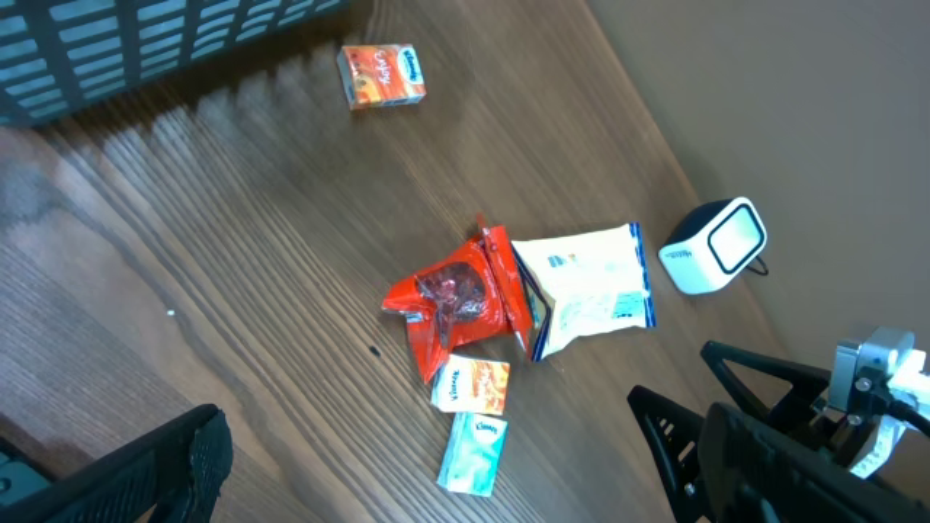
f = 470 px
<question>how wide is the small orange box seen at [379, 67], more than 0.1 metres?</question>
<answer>no</answer>
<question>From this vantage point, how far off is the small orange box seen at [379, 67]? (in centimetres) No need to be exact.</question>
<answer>Estimated at 43 centimetres.</answer>
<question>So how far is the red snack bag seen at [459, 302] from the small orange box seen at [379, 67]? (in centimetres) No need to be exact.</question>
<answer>Approximately 23 centimetres.</answer>
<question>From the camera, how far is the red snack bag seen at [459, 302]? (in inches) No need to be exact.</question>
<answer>I'd estimate 17 inches.</answer>
